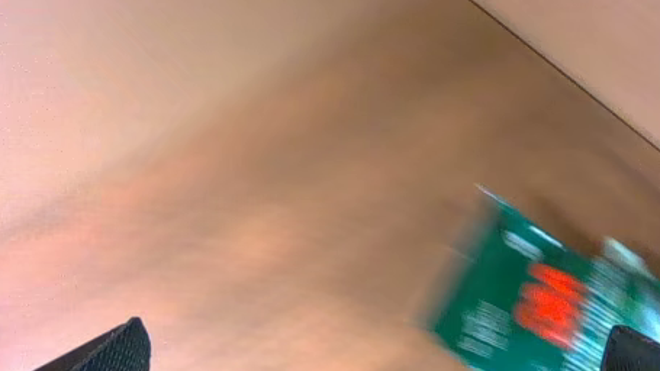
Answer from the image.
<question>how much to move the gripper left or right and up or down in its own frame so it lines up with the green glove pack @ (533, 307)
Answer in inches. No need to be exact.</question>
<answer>right by 5, down by 7</answer>
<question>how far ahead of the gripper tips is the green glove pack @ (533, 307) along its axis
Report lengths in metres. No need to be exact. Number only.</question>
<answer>0.22</answer>
